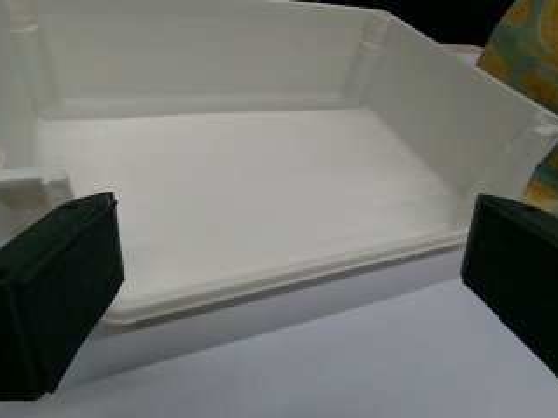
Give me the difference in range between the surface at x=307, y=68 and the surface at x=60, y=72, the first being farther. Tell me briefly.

Roughly 0.08 metres farther from the camera.

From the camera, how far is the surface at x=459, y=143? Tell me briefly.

Estimated at 0.28 metres.

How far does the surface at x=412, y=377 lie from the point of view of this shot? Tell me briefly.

That's 0.18 metres.

